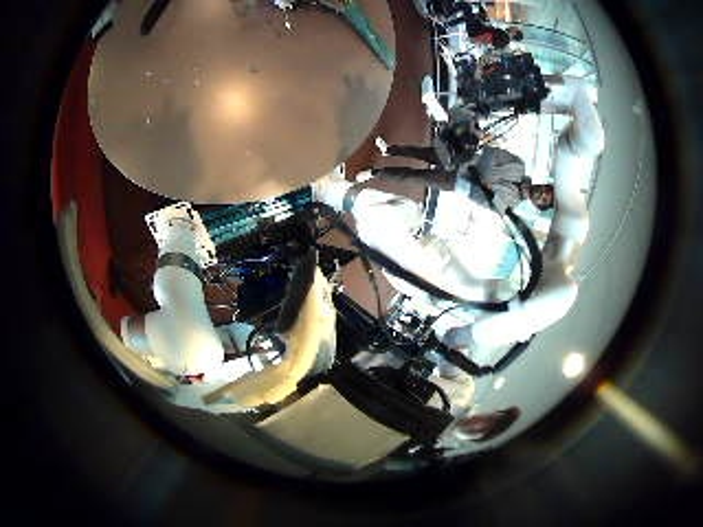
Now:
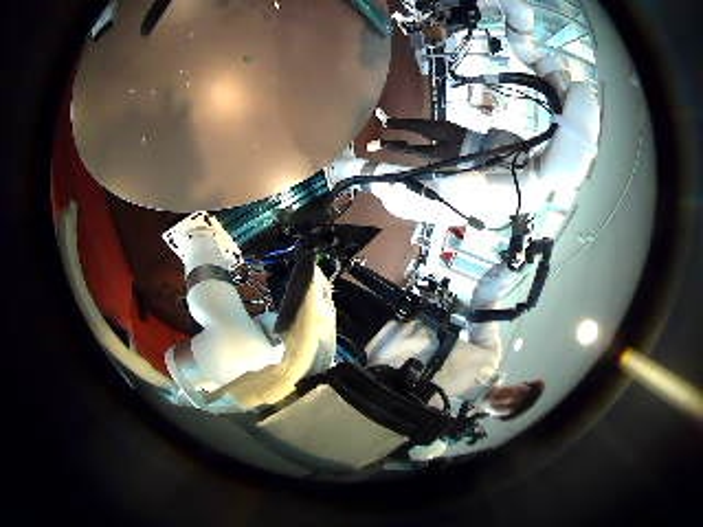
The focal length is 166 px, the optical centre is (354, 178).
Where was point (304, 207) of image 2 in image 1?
[286, 220]
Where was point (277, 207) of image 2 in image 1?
[260, 215]
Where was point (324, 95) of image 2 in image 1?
[321, 115]
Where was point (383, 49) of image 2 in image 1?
[385, 80]
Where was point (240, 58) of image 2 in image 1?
[246, 70]
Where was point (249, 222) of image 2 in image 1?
[228, 225]
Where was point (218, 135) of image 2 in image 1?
[216, 133]
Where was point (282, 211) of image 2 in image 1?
[263, 220]
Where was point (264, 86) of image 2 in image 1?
[266, 98]
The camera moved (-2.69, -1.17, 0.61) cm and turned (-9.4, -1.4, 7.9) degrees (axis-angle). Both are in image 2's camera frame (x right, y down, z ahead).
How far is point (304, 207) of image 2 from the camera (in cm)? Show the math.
In image 1: (286, 220)
Lens distortion: small
Corrected for the turn = (286, 220) rotated by (9.4, 1.4, -7.9) degrees = (297, 200)
Shift in x = 297 − 304 = -7 px, too small to triangulate
Estimated depth ≈ 48.1 cm
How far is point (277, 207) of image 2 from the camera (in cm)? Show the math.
In image 1: (260, 215)
Lens distortion: too large to triangulate
Estimated depth ≈ 41.8 cm
